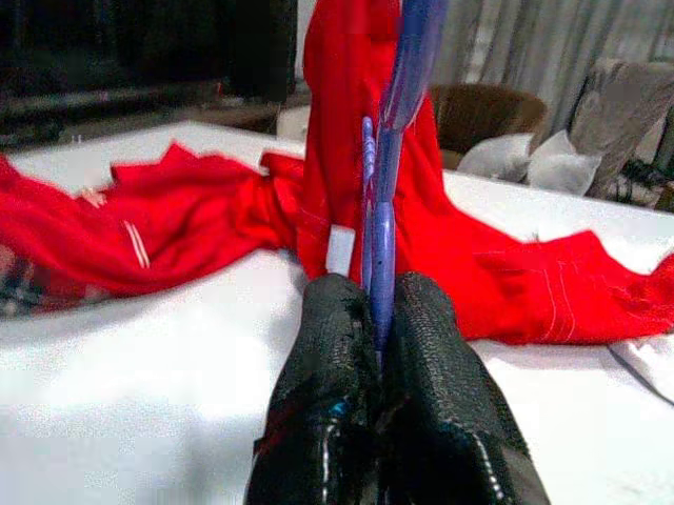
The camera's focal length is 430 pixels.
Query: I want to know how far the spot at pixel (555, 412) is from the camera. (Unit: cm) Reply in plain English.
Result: The spot at pixel (555, 412) has a depth from the camera of 23.9 cm.
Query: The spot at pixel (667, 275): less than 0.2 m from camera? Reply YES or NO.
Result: NO
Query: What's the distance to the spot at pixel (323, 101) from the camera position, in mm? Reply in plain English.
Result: The camera is separated from the spot at pixel (323, 101) by 277 mm.
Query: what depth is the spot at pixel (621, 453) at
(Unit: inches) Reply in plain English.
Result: From the lens, the spot at pixel (621, 453) is about 8.6 in away.
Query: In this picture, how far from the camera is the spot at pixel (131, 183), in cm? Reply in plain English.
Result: Seen from the camera, the spot at pixel (131, 183) lies at a depth of 40.6 cm.
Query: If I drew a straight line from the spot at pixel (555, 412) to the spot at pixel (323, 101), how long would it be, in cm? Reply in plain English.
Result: The direct distance between the spot at pixel (555, 412) and the spot at pixel (323, 101) works out to 23.3 cm.
